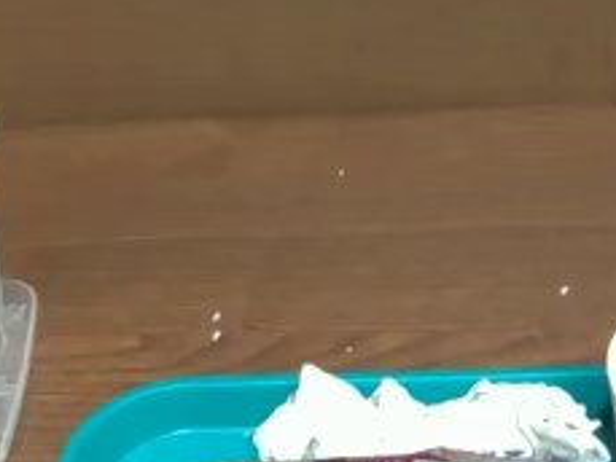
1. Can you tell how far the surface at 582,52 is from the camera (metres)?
Around 0.612 m.
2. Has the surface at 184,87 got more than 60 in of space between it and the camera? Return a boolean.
False
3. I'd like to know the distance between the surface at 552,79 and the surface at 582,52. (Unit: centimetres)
Roughly 2.4 cm.
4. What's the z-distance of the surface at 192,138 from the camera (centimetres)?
I'd estimate 59.6 cm.
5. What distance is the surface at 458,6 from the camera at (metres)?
It's roughly 0.593 m from the lens.
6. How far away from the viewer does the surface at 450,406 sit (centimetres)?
It's 30.4 cm away.
